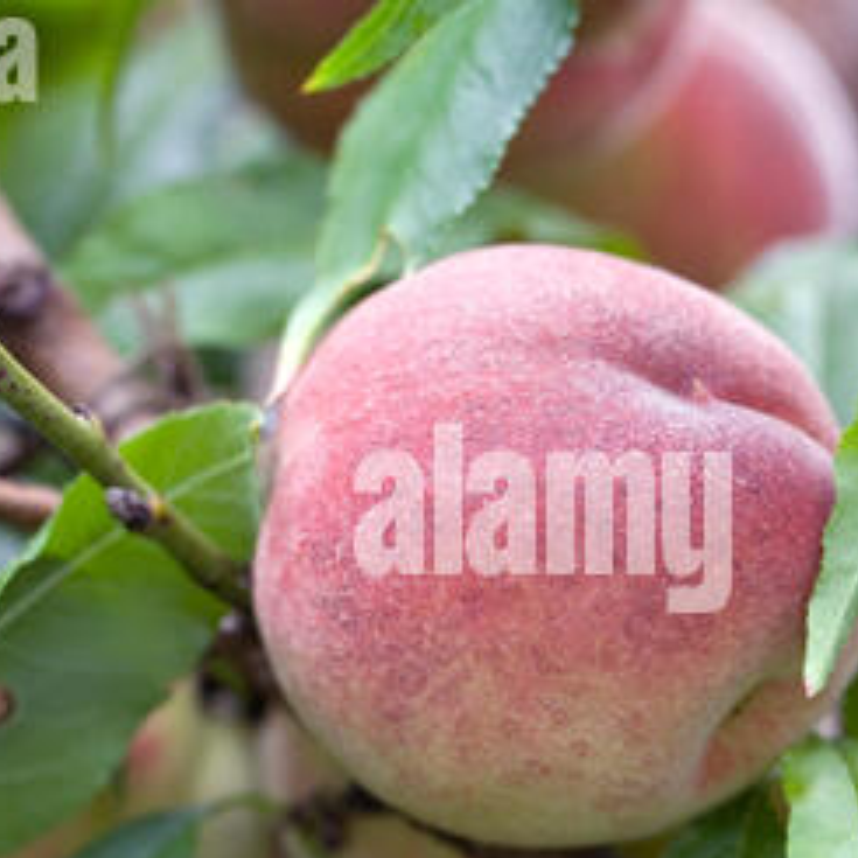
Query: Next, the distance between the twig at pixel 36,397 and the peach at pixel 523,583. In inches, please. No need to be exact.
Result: about 2 inches
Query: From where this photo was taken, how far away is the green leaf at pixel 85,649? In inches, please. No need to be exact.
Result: about 14 inches
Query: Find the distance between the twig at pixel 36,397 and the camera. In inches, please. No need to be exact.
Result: about 12 inches
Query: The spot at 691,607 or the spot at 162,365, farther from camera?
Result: the spot at 162,365
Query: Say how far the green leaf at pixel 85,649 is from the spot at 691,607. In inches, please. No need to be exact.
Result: about 3 inches
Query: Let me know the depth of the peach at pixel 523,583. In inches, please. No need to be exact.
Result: about 12 inches
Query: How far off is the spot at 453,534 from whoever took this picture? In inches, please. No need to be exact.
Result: about 12 inches
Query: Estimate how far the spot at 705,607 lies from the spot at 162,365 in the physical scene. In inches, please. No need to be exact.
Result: about 6 inches
